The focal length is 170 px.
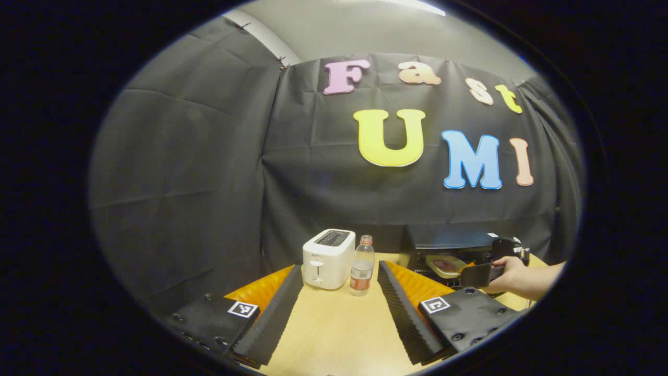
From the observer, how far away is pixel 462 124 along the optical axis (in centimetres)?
61.6

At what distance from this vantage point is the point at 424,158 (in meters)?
0.68

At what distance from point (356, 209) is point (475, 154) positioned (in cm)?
70.0

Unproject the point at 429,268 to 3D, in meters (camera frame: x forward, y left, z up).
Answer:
(0.424, -0.308, -0.286)

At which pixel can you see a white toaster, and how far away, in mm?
(329, 259), 432 mm

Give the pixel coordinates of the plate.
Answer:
[443,264]

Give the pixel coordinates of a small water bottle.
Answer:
(361,259)

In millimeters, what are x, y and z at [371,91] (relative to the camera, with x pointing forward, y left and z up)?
(776, -212, 636)

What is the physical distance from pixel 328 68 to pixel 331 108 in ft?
1.51

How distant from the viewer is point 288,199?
33.25 inches

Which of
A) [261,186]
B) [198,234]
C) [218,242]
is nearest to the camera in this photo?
[198,234]

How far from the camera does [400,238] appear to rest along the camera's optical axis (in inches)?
28.23

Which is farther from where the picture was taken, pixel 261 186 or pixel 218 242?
pixel 261 186

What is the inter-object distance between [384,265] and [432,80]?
1.12 m

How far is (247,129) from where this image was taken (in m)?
0.70

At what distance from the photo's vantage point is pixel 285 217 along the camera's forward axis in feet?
2.78

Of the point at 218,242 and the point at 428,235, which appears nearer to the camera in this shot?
the point at 428,235

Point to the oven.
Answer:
[449, 242]

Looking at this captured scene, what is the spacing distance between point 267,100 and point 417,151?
0.91 meters

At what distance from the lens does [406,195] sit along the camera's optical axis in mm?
712

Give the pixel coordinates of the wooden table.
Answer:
[334,329]

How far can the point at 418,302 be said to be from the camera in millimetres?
69
